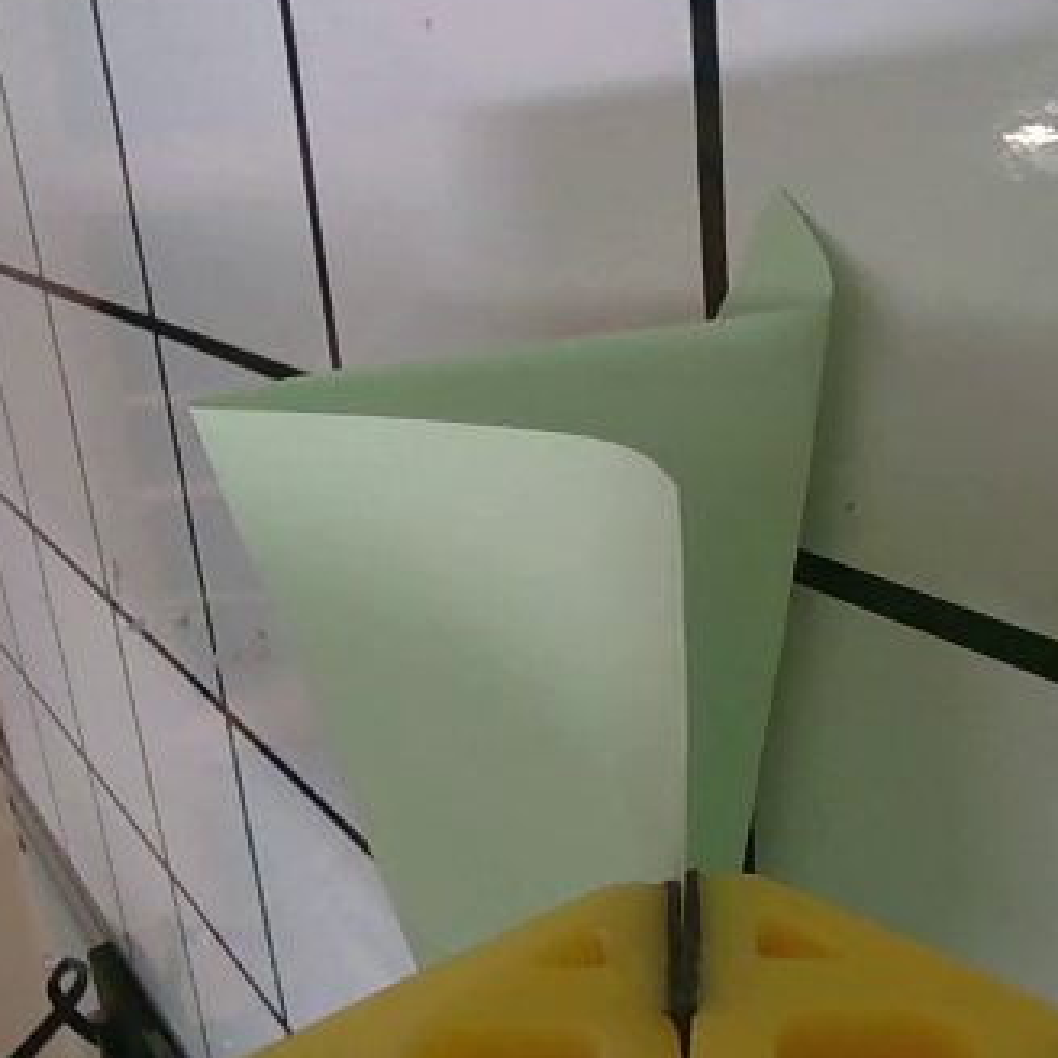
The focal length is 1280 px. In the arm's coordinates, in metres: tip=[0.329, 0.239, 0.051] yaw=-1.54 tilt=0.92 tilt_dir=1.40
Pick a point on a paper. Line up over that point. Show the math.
Paper: pixel (524, 549)
Where the gripper would land: (1025, 771)
Offset right in the picture: about -0.039 m
Offset up in the picture: about 0.017 m
Picture right, in the arm's axes = (cos(yaw), sin(yaw)) = (cos(-1.54), sin(-1.54)) = (0.031, -1.000)
Picture up, in the arm's axes = (-sin(yaw), cos(yaw)) = (1.000, 0.031)
Move = offset right * picture right + offset up * picture up = -0.039 * (0.031, -1.000) + 0.017 * (1.000, 0.031) = (0.016, 0.040) m
Target = tip + move = (0.329, 0.239) + (0.016, 0.040) = (0.345, 0.279) m
Distance to move = sqrt(0.016^2 + 0.040^2) = 0.043 m
Lined up before moving (within 0.02 m)? 0.043 >= 0.02, so no
